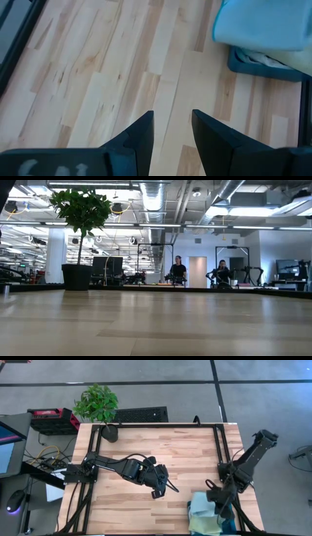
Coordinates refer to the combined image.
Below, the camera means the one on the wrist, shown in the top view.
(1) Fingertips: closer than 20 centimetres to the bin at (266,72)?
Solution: No.
